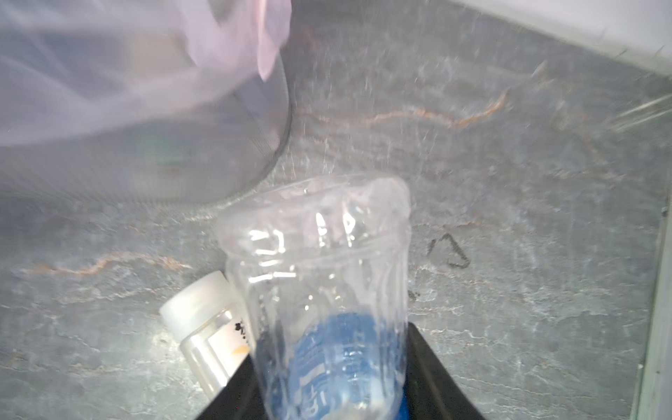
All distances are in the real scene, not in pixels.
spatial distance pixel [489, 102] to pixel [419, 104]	3.5 in
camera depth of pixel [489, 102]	11.5 in
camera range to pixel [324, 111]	11.3 in
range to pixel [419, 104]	11.4 in
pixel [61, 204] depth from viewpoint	10.5 in
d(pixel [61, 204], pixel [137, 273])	4.6 in
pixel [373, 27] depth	11.9 in
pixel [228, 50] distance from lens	3.8 in
